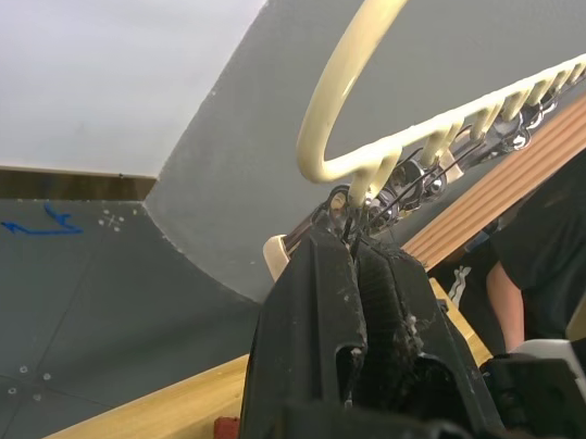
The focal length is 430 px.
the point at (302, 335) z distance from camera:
6 cm
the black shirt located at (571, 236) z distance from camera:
88 cm
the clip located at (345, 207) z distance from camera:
10 cm
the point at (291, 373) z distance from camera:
6 cm
